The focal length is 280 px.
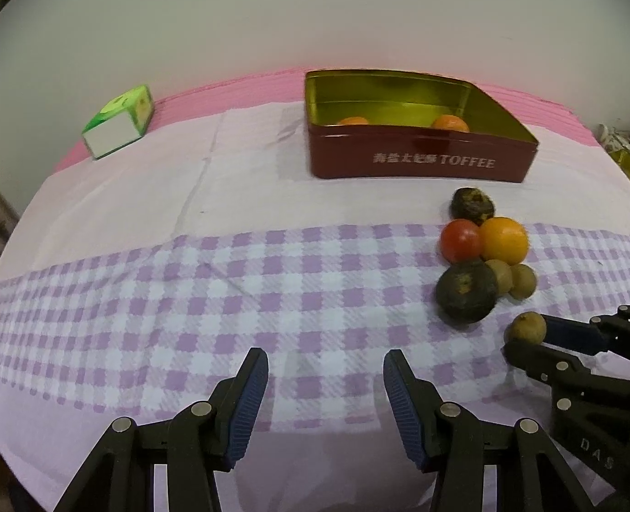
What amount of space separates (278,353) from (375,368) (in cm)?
5.5

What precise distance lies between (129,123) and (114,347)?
0.346 meters

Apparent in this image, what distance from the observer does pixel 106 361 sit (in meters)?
0.147

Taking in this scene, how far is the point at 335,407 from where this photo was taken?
0.131 meters

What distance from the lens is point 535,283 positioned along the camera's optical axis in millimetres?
148

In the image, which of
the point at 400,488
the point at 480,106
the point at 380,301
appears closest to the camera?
the point at 400,488

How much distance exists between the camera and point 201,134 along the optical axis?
31.7cm

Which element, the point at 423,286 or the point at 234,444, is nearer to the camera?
the point at 234,444

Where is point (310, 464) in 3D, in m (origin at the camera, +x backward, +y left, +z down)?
(-0.110, 0.003, 0.102)

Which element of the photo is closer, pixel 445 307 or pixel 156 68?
pixel 445 307

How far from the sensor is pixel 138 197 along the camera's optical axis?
252 mm

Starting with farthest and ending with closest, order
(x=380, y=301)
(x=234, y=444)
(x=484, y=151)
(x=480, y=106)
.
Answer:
(x=480, y=106) > (x=484, y=151) > (x=380, y=301) > (x=234, y=444)

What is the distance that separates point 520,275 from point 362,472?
0.506ft

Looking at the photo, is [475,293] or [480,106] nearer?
[475,293]

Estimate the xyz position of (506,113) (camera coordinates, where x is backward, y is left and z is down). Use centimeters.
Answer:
(-24.4, -22.2, -17.6)

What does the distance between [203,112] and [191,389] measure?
38.9 cm

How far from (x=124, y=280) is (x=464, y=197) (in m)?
0.271

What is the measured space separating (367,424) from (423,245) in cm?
12.6

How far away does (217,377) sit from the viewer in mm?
142

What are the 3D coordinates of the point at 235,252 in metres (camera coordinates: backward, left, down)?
(-0.195, 0.056, -0.003)

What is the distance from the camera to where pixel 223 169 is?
26.0cm

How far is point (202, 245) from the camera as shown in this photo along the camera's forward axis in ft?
0.658

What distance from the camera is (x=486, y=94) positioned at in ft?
0.893
